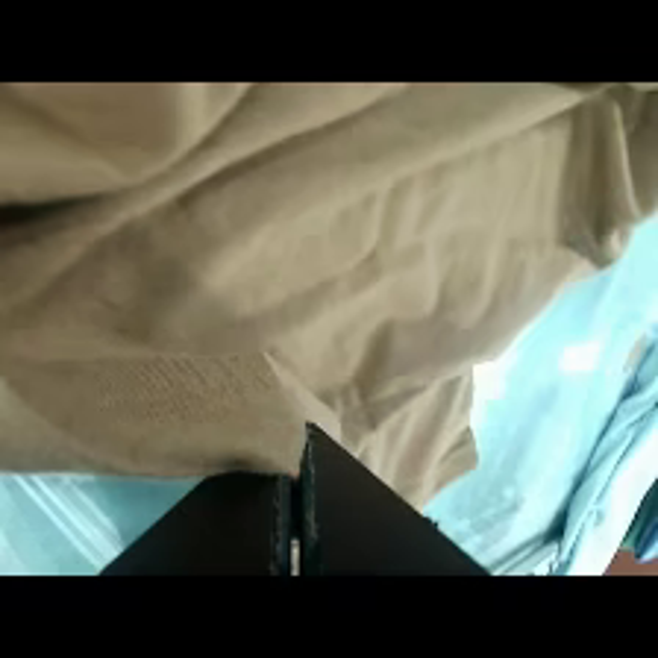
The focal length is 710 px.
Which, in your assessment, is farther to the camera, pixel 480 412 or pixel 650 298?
pixel 650 298

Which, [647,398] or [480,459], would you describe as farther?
[647,398]

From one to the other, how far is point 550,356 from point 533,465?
4.40 inches

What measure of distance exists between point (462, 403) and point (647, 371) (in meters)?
0.360

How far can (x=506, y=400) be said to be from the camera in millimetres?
406

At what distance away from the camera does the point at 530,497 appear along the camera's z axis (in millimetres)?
539

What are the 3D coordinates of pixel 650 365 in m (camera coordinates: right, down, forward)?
(0.297, 0.022, 0.608)

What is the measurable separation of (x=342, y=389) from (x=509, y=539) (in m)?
0.351

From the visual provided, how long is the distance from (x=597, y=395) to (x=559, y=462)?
61 mm

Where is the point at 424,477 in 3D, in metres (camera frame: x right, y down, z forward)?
(0.056, 0.064, 0.332)

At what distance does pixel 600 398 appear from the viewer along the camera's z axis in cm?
55.7

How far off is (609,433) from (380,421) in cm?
42.1

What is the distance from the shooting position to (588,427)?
0.573 meters

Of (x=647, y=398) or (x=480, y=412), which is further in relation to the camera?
(x=647, y=398)

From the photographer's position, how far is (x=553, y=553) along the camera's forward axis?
0.665m

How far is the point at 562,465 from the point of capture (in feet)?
1.852

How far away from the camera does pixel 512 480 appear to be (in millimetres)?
483

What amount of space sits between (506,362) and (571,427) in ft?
0.621

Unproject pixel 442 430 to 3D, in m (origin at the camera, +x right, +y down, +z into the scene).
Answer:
(0.062, 0.041, 0.325)

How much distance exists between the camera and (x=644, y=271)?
1.591 ft

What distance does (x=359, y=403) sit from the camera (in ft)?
0.887
